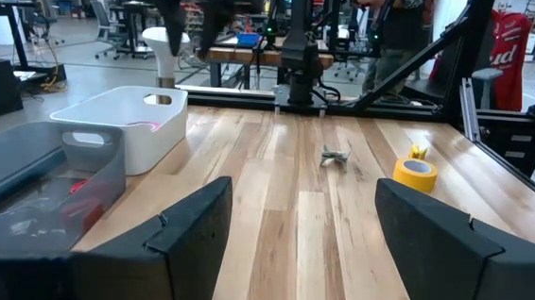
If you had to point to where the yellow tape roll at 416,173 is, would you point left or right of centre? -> right
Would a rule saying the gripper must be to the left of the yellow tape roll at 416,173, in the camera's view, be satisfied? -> yes
